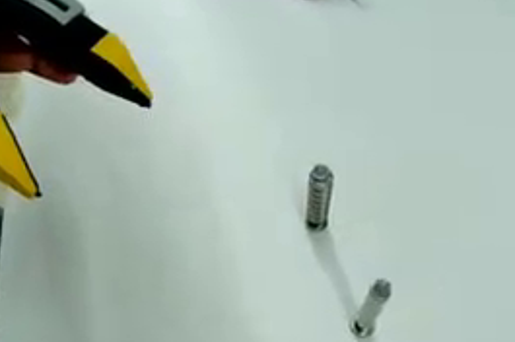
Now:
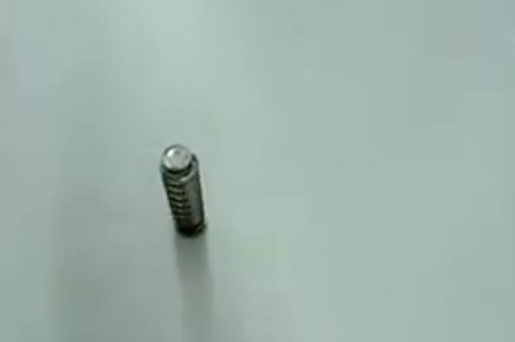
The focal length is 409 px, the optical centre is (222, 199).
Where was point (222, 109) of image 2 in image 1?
[319, 142]
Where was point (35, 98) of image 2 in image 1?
[165, 141]
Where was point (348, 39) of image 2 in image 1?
[398, 81]
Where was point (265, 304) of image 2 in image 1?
[375, 271]
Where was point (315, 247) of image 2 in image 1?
[402, 231]
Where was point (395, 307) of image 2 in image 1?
[462, 266]
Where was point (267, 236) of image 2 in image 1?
[369, 226]
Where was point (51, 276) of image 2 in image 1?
[215, 270]
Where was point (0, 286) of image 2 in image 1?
[171, 283]
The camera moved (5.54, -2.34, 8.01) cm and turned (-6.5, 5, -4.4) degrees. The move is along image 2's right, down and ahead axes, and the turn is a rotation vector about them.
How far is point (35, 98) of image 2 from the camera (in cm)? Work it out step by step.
Same point in image 1: (165, 141)
Lens distortion: too large to triangulate
Depth by eye ~ 25.5 cm
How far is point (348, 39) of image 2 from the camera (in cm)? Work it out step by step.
Same point in image 1: (398, 81)
Lens distortion: too large to triangulate
Depth by eye ~ 27.6 cm
